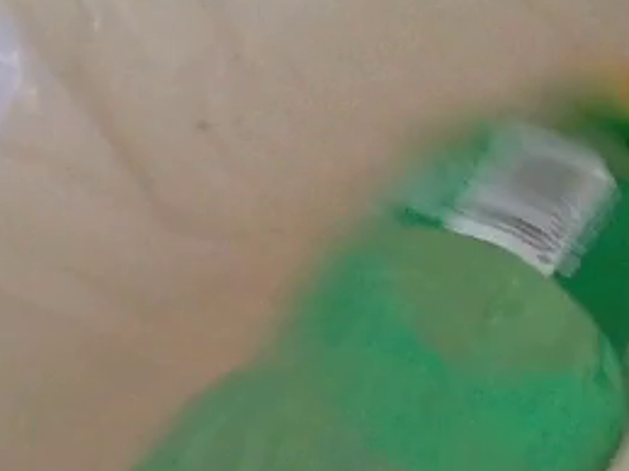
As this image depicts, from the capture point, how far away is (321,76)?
0.254m

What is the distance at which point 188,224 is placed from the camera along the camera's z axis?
0.827ft

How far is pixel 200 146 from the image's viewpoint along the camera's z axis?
24.6 cm

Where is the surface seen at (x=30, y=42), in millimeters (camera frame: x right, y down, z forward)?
(-60, -41, 205)

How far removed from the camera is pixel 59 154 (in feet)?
0.722

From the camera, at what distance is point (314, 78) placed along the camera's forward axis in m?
0.253

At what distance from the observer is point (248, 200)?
0.264m

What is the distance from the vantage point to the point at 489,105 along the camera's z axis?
0.944 feet

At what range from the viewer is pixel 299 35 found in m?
0.243

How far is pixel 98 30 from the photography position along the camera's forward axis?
0.213 meters
